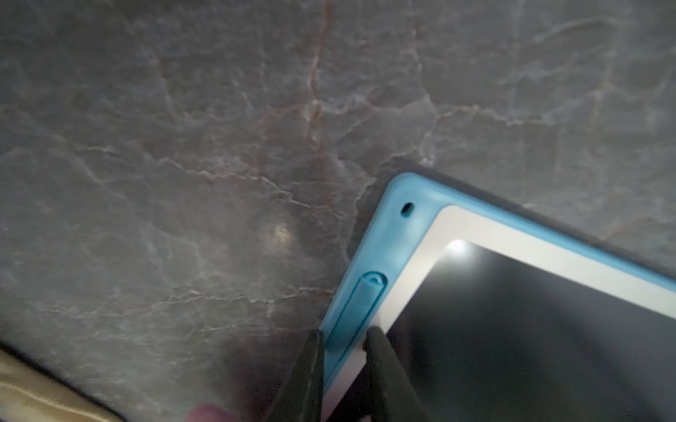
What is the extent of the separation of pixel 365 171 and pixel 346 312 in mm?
50

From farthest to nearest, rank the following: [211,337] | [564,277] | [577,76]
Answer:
[211,337]
[564,277]
[577,76]

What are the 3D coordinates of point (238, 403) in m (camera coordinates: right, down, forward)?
(-0.055, 0.100, 0.129)

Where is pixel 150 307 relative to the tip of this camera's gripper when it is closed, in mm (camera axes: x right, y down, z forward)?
(-78, -12, 2)

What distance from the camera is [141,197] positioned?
2.93 inches

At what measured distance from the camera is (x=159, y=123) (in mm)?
64

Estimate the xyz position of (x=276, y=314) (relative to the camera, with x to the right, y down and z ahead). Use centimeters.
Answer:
(-2.6, 4.1, 9.7)

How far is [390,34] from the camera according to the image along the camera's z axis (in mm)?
54

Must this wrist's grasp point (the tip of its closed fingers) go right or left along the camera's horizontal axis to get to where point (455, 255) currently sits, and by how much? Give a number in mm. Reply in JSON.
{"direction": "right", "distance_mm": 38}

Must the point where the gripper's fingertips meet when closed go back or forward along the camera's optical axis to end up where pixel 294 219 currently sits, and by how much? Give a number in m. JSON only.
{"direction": "back", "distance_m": 0.019}

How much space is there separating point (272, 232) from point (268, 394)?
96 millimetres

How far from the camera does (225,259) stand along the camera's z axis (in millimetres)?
84

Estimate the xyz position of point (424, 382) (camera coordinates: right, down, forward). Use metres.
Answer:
(0.037, 0.071, 0.103)

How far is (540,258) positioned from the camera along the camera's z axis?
0.08 meters

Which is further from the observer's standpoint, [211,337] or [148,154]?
[211,337]

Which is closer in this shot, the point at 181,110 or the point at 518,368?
the point at 181,110

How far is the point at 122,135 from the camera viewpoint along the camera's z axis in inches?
2.60

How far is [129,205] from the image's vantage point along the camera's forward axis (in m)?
0.08

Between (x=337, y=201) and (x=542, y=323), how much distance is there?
0.09 m

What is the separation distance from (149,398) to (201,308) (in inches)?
3.29

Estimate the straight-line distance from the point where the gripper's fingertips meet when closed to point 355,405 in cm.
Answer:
3.9

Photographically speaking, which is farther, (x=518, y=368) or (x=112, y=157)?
(x=518, y=368)

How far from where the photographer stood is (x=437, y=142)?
0.07 m

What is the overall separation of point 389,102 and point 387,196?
2.4cm

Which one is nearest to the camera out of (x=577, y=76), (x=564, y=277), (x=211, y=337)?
(x=577, y=76)

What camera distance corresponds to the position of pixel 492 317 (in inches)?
3.46

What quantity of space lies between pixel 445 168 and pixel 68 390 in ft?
0.69
